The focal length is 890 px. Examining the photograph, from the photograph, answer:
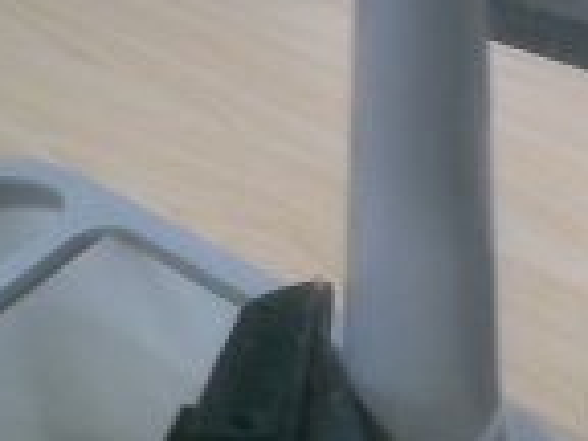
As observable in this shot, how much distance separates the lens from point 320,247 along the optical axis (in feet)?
1.057

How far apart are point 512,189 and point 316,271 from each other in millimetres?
82

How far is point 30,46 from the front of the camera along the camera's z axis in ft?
1.463

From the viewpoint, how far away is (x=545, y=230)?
313 millimetres

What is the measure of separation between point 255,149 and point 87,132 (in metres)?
0.074

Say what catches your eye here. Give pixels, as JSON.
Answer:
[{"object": "handle", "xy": [414, 214]}]

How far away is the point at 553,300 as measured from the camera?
288mm

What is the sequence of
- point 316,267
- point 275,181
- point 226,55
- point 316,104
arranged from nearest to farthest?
point 316,267, point 275,181, point 316,104, point 226,55

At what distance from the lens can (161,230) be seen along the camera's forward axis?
0.165 meters

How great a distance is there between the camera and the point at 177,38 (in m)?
0.439

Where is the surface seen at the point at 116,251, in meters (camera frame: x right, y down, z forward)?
(-0.033, 0.006, 0.174)

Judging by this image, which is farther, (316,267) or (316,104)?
(316,104)

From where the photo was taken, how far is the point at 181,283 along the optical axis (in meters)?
0.170

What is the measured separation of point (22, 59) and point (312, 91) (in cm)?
14.3

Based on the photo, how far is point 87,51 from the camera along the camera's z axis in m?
0.439

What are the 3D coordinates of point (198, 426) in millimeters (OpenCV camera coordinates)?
(-8, 17, 72)

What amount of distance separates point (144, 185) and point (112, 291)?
0.177m
